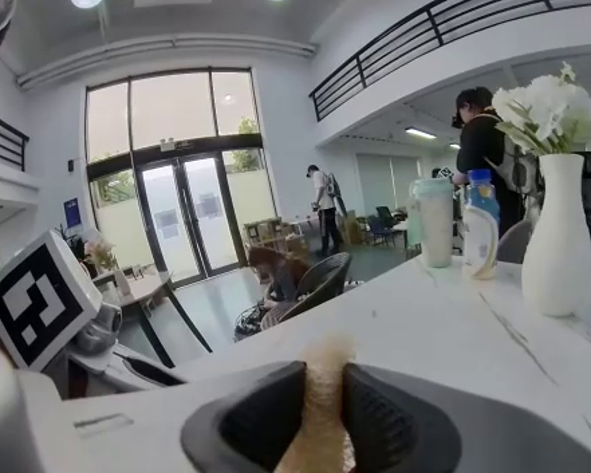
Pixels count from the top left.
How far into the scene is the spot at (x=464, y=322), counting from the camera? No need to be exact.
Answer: Roughly 0.2 meters.
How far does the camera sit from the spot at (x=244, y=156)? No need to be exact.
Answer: Estimated at 4.1 meters.
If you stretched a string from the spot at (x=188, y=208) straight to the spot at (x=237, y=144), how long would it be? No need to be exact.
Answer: It comes to 1.6 meters.
